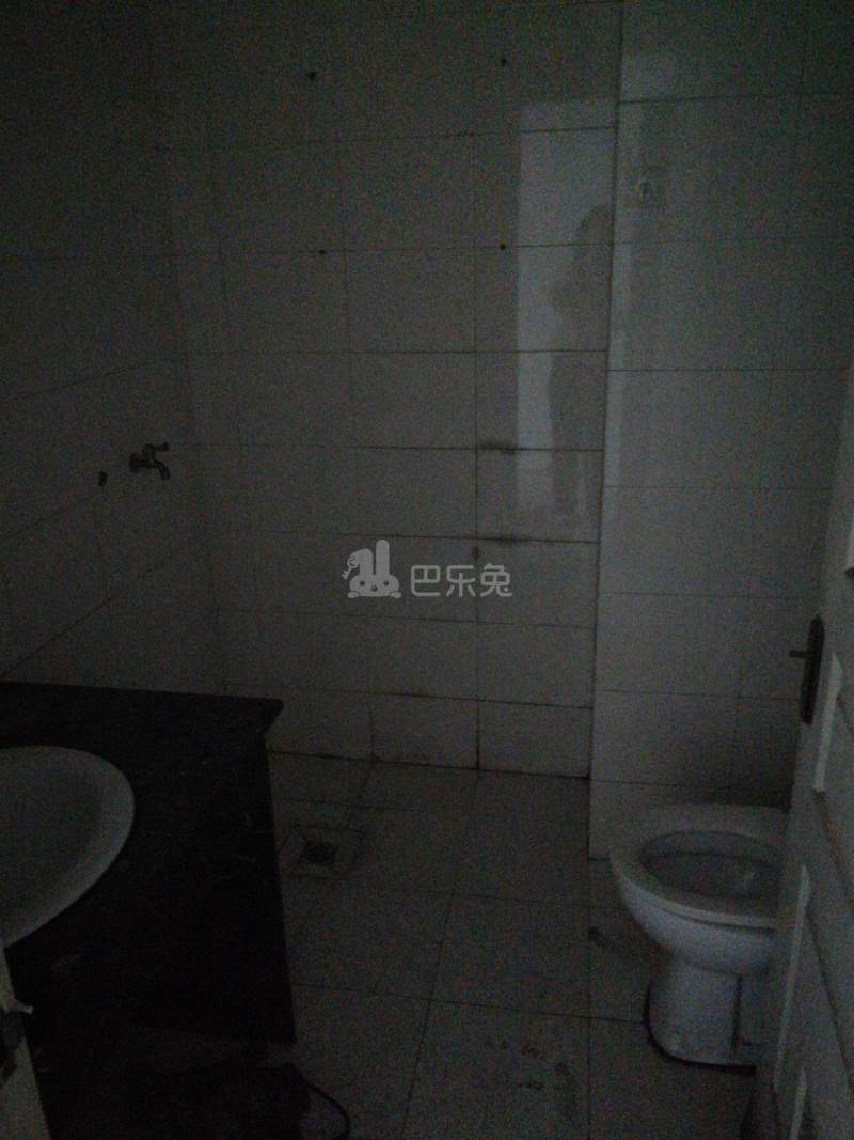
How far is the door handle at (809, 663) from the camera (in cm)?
117.3
